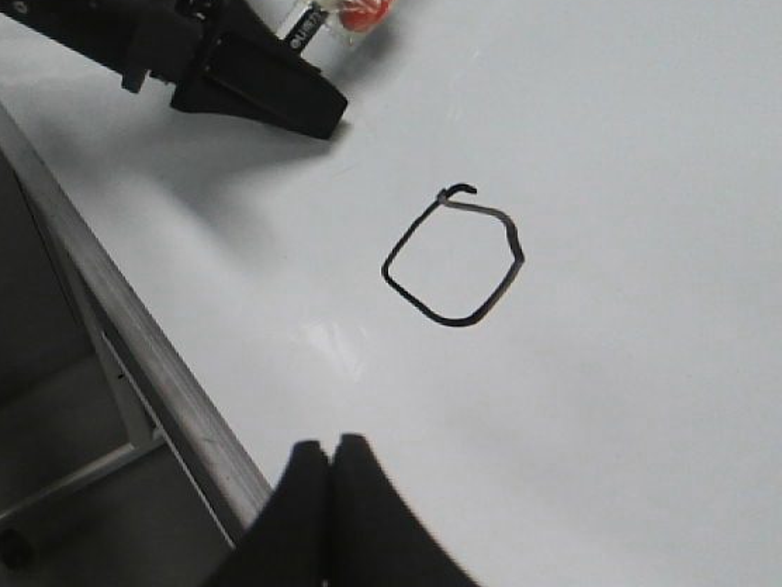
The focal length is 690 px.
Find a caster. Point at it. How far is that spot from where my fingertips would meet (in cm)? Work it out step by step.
Where the fingertips would meet: at (341, 489), depth ≈ 11.7 cm
Caster: at (9, 542), depth ≈ 119.2 cm
Ahead = object depth - fingertip depth = 119.2 - 11.7 = 107.5 cm
Right of the fingertips ≈ -56.4 cm
Down from the fingertips ≈ 38.0 cm
Straight-line distance = √(ahead² + right² + down²) = √(107.5² + (-56.4)² + 38.0²) = 127.2 cm
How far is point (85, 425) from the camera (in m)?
1.343
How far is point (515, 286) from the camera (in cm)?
27.3
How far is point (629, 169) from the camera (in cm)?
26.3
